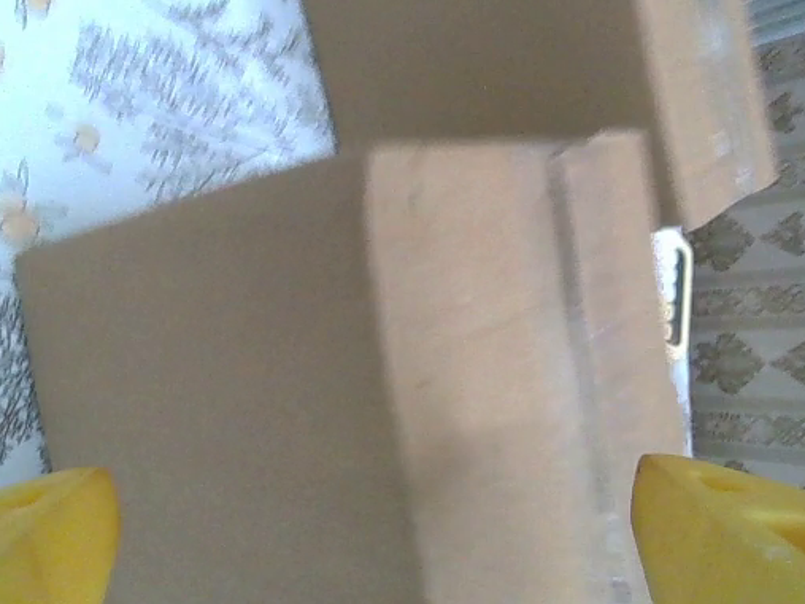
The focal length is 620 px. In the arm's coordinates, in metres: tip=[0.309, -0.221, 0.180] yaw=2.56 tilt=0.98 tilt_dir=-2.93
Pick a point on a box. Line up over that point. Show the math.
Box: at (369, 387)
Spot straight below the gripper: (16, 433)
Gap right in the picture ≈ 0.005 m
Gap up in the picture ≈ 0.015 m
Picture right, in the arm's axes = (cos(yaw), sin(yaw)) = (cos(2.56), sin(2.56)) = (-0.836, 0.549)
Picture up, in the arm's axes = (-sin(yaw), cos(yaw)) = (-0.549, -0.836)
Move = gap right × picture right + gap up × picture up = 0.005 × (-0.836, 0.549) + 0.015 × (-0.549, -0.836) = (-0.012, -0.010) m
Goal = tip + move = (0.309, -0.221) + (-0.012, -0.010) = (0.297, -0.231) m
Distance to move = √((-0.012)² + (-0.010)²) = 0.016 m
Lined up before the move (within 0.02 m)? 0.016 < 0.02, so yes
